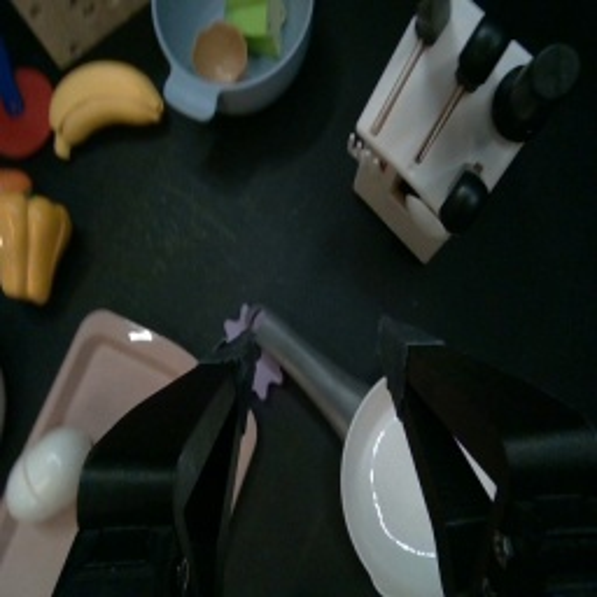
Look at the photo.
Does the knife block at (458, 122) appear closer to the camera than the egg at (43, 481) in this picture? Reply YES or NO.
YES

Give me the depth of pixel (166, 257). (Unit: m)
The camera is separated from pixel (166, 257) by 0.297 metres.

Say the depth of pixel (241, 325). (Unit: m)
The distance between the lens and pixel (241, 325) is 0.281 metres.

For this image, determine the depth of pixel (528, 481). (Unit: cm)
In camera coordinates, pixel (528, 481) has a depth of 7.1 centimetres.

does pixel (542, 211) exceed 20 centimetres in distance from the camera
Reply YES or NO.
YES

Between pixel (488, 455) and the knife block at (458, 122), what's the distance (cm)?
Going straight from pixel (488, 455) to the knife block at (458, 122) covers 14.7 centimetres.

